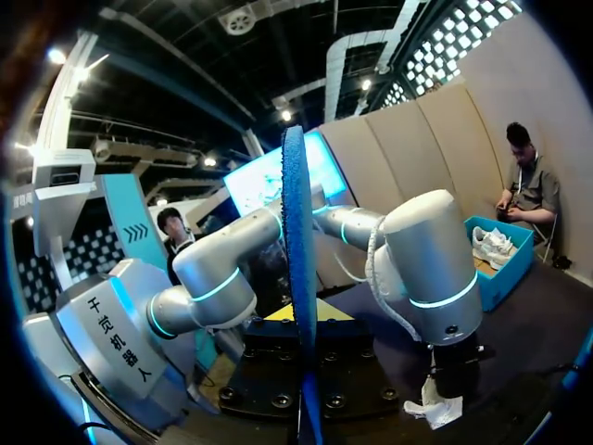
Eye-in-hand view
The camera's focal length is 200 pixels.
Input: Tell me which of pixel <202, 167> and pixel <324, 296> sits nearer to the lens.
Output: pixel <324, 296>
Input: What distance is there between pixel <309, 142> and pixel <407, 158>? (Unit: meters)
Output: 1.20
Input: Can you tell how far pixel <251, 157> is from the camera? (Unit: meters)
Output: 5.63
Input: How far is pixel <202, 167> away from pixel <365, 88>? (Unit: meters)
Output: 5.85
Input: What's the length of the vector from pixel <324, 296> to pixel <251, 157>? (Unit: meters)
Output: 4.85
Input: Which of pixel <407, 158> and pixel <309, 142> is at the front, depth-wise?
Output: pixel <309, 142>
